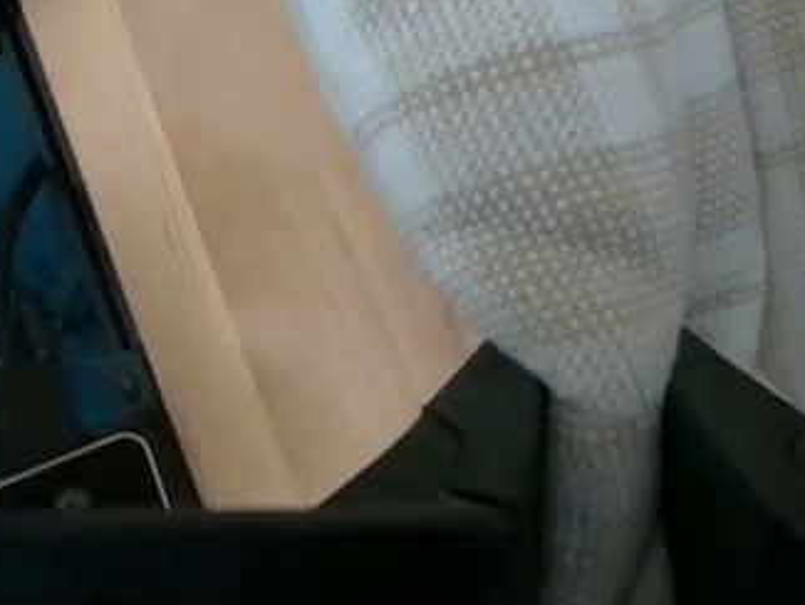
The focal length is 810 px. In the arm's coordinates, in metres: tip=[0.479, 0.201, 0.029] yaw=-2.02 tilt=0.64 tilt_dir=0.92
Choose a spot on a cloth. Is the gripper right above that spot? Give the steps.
Cloth: at (605, 462)
Spot straight below the gripper: (678, 290)
Gap right in the image ≈ 0.016 m (as if seen from straight overhead; perspective puts the point's pixel left of the landing spot)
Gap up in the image ≈ -0.001 m
Image right, in the arm's axes = (cos(yaw), sin(yaw)) = (cos(-2.02), sin(-2.02)) = (-0.434, -0.901)
Image up, in the arm's axes = (-sin(yaw), cos(yaw)) = (0.901, -0.434)
Move = gap right × image right + gap up × image up = 0.016 × (-0.434, -0.901) + (-0.001) × (0.901, -0.434) = (-0.008, -0.014) m
New position = tip + move = (0.479, 0.201) + (-0.008, -0.014) = (0.471, 0.187) m
Length of the move = √((-0.008)² + (-0.014)²) = 0.016 m
Lined up (within 0.02 m)? 0.016 < 0.02, so yes
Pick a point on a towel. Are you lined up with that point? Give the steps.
Towel: at (608, 407)
Spot straight below the gripper: (678, 290)
Gap right in the image ≈ 0.015 m (as if seen from straight overhead; perspective puts the point's pixel left of the landing spot)
Gap up in the image ≈ 0.004 m
Image right, in the arm's axes = (cos(yaw), sin(yaw)) = (cos(-2.02), sin(-2.02)) = (-0.434, -0.901)
Image up, in the arm's axes = (-sin(yaw), cos(yaw)) = (0.901, -0.434)
Move = gap right × image right + gap up × image up = 0.015 × (-0.434, -0.901) + 0.004 × (0.901, -0.434) = (-0.003, -0.015) m
New position = tip + move = (0.479, 0.201) + (-0.003, -0.015) = (0.476, 0.186) m
Length of the move = √((-0.003)² + (-0.015)²) = 0.015 m
Lined up (within 0.02 m)? 0.015 < 0.02, so yes
